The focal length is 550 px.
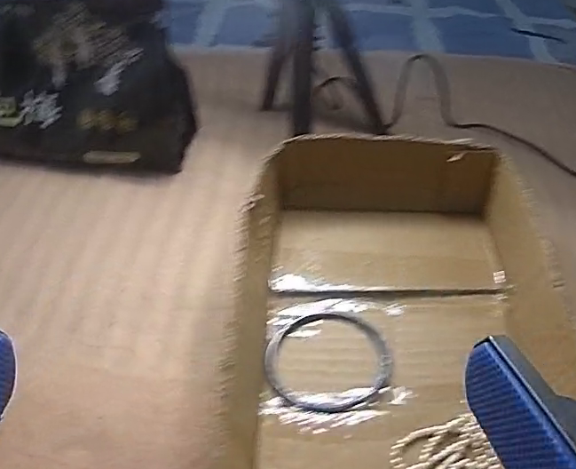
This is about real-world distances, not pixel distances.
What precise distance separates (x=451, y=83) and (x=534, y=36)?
228 mm

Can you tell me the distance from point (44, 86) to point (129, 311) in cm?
21.2

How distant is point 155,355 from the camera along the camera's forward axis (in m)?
0.32

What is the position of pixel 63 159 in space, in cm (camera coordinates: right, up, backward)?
(-19.5, 6.3, -44.4)

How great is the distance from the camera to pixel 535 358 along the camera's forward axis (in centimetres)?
29.2

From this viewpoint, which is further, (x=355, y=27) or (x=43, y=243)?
(x=355, y=27)

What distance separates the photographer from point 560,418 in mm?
81

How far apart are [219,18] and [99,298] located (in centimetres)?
47.2

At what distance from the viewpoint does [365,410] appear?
29.3 cm

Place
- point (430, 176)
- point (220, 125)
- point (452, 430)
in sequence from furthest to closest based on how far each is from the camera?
point (220, 125), point (430, 176), point (452, 430)

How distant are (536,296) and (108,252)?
29.1 cm

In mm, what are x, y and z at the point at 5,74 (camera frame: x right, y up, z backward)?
(-244, 135, -413)

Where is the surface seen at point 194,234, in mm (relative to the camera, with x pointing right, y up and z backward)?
(-68, -1, -397)

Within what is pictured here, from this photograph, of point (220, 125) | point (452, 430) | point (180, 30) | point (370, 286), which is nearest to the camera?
point (452, 430)

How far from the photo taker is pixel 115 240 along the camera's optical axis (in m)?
0.39

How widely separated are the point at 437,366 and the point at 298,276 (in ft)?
0.35

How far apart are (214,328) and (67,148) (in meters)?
0.22

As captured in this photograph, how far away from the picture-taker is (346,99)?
52.0 centimetres

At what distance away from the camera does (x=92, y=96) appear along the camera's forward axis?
16.20 inches

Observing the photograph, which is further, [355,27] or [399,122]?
[355,27]

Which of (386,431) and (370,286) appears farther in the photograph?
(370,286)

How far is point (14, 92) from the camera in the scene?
0.42m

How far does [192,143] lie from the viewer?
47.3 cm
